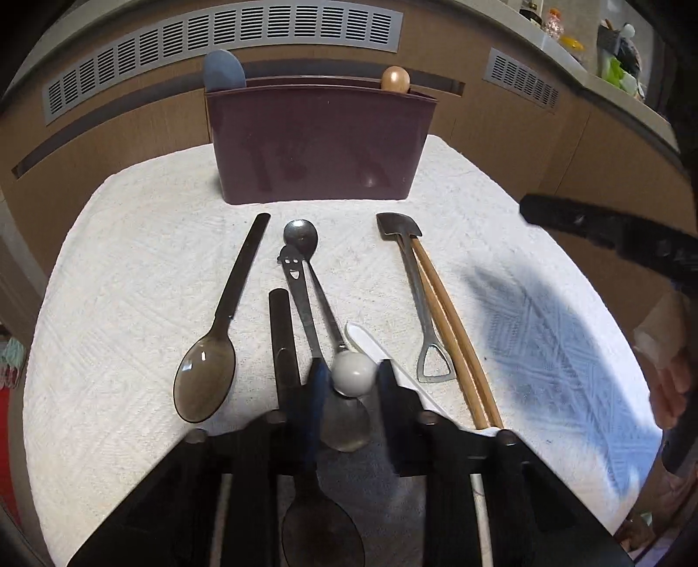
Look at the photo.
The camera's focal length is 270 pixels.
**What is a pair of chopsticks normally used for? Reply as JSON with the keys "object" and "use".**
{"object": "chopsticks", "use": "picking up and eating food"}

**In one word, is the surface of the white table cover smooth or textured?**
Textured

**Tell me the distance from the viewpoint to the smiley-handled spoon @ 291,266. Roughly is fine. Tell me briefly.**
About 176 millimeters from the camera.

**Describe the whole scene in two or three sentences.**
Several utensils, including spoons, a small shovel-shaped one and a pair of chopsticks, lie on a table with a white cover. A dark purplish container stands at the back with rounded utensil ends showing above its rim. Black gripper jaws reach in from the bottom, and wooden panels with vents are in the background.

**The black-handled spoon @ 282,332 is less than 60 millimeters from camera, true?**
No.

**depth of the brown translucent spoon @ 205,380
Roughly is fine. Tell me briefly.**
Depth: 114 millimeters.

